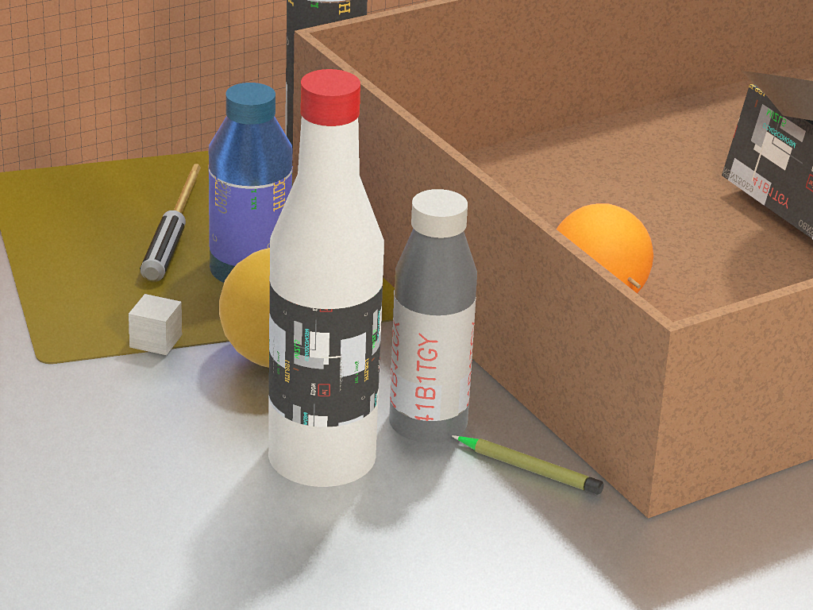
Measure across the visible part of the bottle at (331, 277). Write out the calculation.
True size ≈ 5.9 cm
Endpoints: (270, 277), (382, 278)
Size in pixels = √((382 − 270)² + (278 − 277)²) = 112 px
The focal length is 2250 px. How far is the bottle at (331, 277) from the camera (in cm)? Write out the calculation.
Depth = focal length × true size ÷ size in pixels = 2250 × 5.9 ÷ 112 = 118.5 cm
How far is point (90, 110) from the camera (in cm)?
184.0
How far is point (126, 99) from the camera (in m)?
1.853
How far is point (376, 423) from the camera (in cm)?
124.1
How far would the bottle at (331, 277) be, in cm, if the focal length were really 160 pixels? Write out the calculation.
Depth = focal length × true size ÷ size in pixels = 160 × 5.9 ÷ 112 = 8.4 cm
